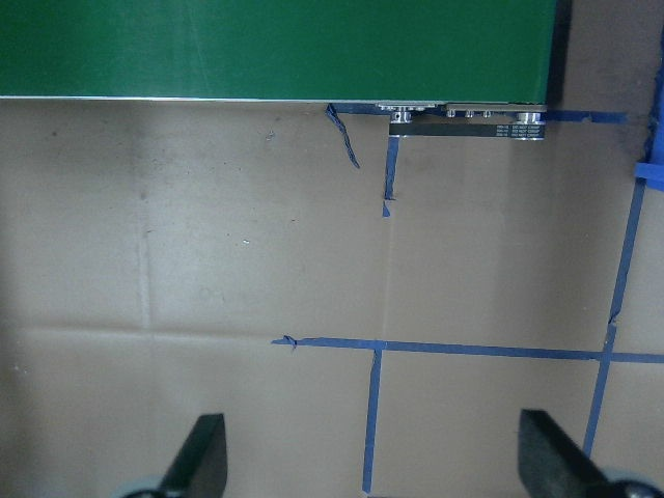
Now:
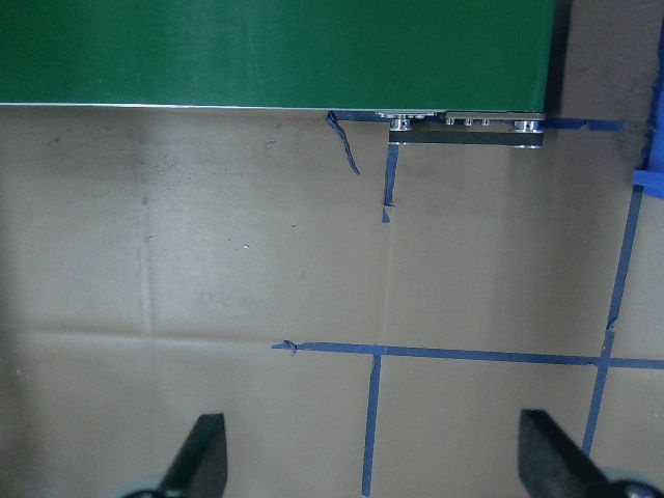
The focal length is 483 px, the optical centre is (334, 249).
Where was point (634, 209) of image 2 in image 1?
[636, 202]
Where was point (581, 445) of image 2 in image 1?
[582, 443]
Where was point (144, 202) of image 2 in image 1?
[143, 197]
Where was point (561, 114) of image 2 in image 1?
[563, 106]
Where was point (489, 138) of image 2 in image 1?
[490, 130]
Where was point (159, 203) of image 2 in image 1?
[157, 198]
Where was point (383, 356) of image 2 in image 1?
[383, 351]
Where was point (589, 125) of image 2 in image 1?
[591, 117]
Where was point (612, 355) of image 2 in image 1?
[614, 350]
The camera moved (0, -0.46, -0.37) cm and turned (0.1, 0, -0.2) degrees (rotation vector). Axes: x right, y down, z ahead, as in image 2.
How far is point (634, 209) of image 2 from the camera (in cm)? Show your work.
Match in image 1: (636, 202)
Lens distortion: small
With the camera's turn undone = (636, 202) rotated by (-0.1, 0, 0.2) degrees = (636, 204)
Disparity in y = 204 - 209 = -5 px, too small to triangulate
Estimated depth ~ 46.7 cm
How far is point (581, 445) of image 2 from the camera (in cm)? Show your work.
Match in image 1: (582, 443)
Lens distortion: small
With the camera's turn undone = (582, 443) rotated by (-0.1, 0, 0.2) degrees = (581, 445)
Disparity in x = 581 - 581 = 0 px, too small to triangulate
Estimated depth ~ 53.0 cm
